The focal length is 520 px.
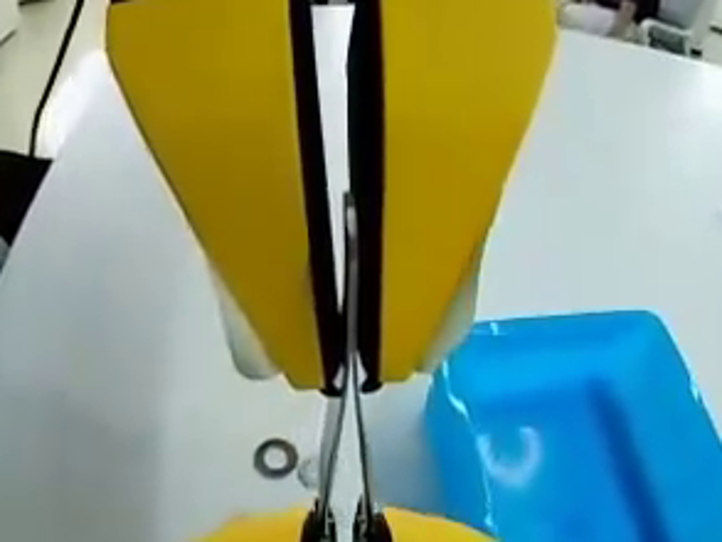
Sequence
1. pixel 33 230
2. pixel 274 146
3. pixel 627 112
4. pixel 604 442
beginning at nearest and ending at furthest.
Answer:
pixel 274 146 → pixel 604 442 → pixel 33 230 → pixel 627 112

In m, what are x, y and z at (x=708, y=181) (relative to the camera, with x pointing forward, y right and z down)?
(0.436, 0.350, -0.091)

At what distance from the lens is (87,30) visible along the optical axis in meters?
2.528

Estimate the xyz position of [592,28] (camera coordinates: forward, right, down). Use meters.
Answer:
(1.778, 0.926, -0.970)

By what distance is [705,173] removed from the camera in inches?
17.57

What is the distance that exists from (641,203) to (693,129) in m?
0.241

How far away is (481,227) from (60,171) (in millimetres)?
390

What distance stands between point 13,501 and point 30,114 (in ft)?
7.235

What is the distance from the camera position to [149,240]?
12.05 inches

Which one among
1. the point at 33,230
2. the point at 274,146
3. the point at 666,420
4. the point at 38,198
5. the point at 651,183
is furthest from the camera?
the point at 651,183

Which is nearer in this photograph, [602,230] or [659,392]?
[659,392]

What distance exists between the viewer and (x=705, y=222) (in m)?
0.382

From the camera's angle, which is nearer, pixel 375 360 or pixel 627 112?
pixel 375 360

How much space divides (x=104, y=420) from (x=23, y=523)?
2.59 inches

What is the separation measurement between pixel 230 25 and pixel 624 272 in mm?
338

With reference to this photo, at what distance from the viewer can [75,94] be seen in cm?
194.9

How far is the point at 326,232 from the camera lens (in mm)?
60

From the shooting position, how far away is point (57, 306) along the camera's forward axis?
262 mm

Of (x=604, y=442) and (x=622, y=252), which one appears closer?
(x=604, y=442)

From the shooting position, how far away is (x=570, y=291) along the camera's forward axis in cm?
30.8

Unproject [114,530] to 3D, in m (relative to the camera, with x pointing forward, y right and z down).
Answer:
(0.182, -0.103, 0.109)

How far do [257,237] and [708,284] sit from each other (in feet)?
1.256

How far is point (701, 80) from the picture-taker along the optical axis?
2.225 ft
